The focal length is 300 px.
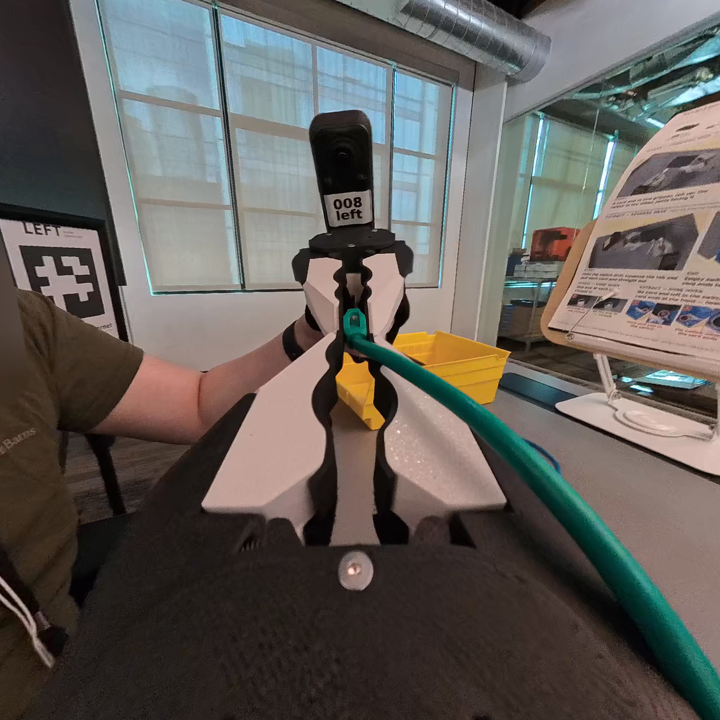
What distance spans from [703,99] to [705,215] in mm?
5574

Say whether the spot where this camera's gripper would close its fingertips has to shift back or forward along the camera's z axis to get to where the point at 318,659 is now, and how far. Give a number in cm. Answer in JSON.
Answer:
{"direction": "back", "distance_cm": 11.3}

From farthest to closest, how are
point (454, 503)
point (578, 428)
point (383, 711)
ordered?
point (578, 428), point (454, 503), point (383, 711)

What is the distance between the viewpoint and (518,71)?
2664 mm

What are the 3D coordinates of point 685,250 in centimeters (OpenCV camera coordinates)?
(44.7, -15.1, 41.5)

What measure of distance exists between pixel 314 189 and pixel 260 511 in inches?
127.31

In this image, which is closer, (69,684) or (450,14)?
(69,684)

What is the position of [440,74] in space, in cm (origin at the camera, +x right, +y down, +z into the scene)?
(79.2, -281.1, 297.4)

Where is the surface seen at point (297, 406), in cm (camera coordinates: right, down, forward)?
(-1.9, 1.4, 9.1)

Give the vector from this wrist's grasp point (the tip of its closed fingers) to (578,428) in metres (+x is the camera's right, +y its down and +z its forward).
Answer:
(0.357, 0.124, 0.337)

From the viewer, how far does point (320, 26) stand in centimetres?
246.3

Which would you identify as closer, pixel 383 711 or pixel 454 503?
pixel 383 711

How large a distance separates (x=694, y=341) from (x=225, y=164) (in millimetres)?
3049

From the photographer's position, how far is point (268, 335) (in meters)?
2.905

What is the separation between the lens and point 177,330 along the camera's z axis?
257.2 cm

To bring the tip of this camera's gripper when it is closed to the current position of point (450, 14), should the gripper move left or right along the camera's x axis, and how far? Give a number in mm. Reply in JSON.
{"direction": "right", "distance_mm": 654}

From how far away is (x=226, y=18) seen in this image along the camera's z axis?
225.8cm

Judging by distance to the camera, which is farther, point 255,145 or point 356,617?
point 255,145

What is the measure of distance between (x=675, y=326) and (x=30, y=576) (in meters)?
0.735

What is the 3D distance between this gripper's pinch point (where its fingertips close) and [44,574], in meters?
0.337

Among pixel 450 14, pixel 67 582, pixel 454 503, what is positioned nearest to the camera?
pixel 454 503

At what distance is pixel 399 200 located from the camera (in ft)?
10.586

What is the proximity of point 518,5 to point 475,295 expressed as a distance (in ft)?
8.525

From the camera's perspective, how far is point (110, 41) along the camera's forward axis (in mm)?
2036

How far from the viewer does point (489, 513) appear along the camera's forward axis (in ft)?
0.207

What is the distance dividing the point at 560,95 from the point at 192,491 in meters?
3.837

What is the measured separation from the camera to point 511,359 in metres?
3.312
